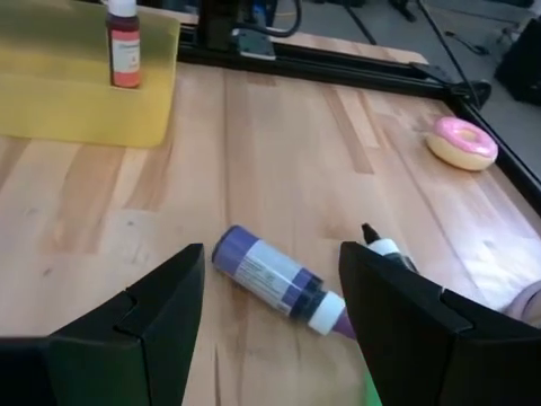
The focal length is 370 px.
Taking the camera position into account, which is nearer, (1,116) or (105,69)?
(1,116)

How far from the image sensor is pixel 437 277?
0.32 meters

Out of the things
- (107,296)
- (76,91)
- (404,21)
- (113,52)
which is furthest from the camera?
(404,21)

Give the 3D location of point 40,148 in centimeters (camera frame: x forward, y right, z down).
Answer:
(32.3, -21.4, -5.1)

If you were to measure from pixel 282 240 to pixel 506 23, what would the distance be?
520.3cm

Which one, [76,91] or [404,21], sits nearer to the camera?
[76,91]

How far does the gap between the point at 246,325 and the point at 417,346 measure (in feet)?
0.65

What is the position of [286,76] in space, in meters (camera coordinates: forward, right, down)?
(0.534, 0.023, -0.185)

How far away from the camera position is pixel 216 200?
0.33 m

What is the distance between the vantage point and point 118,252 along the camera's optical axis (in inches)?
10.61

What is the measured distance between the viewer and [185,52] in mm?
490

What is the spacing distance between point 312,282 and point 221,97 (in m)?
0.29

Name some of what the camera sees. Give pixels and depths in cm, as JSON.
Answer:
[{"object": "purple bottle", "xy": [274, 277], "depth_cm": 24.9}]

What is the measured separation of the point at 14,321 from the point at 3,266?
0.146 ft

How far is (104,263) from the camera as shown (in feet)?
0.85

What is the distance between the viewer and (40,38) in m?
0.42

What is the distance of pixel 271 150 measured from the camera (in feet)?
1.31

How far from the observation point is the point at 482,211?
0.41 meters
